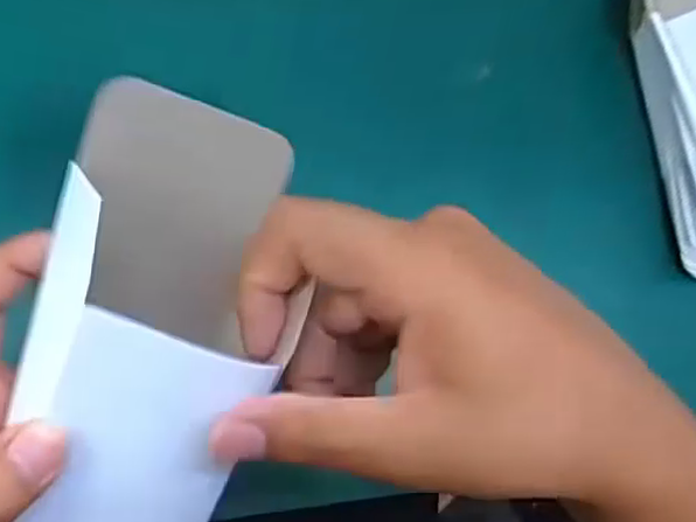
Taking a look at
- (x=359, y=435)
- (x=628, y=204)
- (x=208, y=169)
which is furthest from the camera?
(x=628, y=204)

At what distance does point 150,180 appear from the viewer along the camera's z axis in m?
0.233

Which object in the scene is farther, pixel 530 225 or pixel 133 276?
pixel 530 225

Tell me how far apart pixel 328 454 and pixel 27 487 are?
87 mm

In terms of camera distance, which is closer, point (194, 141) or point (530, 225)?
point (194, 141)

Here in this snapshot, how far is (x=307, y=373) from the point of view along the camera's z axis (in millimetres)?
251

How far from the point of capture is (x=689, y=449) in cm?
24.9

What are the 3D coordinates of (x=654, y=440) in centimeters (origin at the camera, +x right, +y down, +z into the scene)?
(8.8, 5.4, 24.1)

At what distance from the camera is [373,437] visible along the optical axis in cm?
21.6

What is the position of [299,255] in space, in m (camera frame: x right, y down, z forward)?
(-0.015, -0.001, 0.222)

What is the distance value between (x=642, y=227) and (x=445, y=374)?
32.1 cm

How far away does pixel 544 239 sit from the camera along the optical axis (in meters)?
0.537

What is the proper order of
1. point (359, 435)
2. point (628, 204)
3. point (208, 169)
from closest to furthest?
point (359, 435), point (208, 169), point (628, 204)

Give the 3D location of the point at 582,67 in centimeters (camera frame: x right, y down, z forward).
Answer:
(13.2, -10.9, 50.5)

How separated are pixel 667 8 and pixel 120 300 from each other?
0.359 metres

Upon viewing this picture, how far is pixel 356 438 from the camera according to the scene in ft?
0.705

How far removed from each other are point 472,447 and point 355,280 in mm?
58

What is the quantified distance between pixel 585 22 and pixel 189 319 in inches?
13.56

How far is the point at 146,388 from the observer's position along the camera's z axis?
0.719 ft

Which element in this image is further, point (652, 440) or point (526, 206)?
point (526, 206)

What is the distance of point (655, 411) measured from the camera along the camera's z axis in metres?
0.241

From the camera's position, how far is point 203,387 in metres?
0.223
